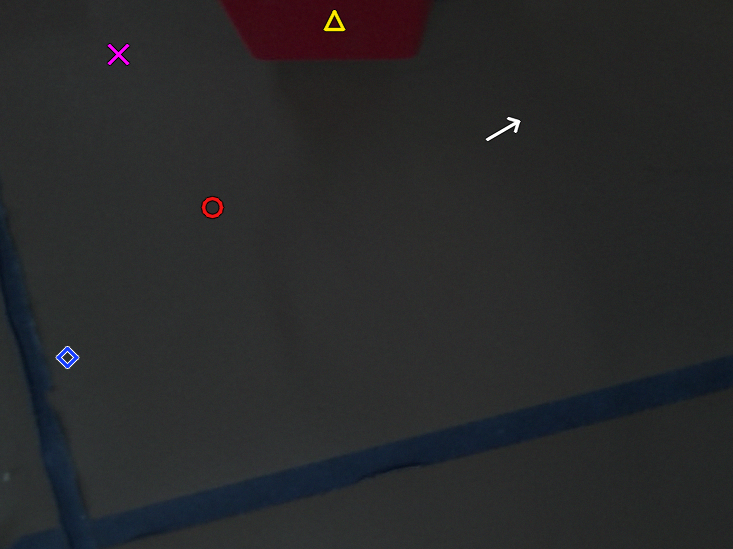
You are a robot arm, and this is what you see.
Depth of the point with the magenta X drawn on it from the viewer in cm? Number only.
17.1

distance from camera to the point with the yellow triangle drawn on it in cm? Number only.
13.8

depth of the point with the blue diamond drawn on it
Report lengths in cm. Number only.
17.4

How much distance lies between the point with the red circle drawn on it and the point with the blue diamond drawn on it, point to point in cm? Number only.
6.6

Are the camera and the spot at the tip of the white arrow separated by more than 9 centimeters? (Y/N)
Y

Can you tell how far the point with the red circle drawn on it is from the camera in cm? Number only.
17.2

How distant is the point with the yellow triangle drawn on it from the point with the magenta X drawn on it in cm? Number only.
7.6

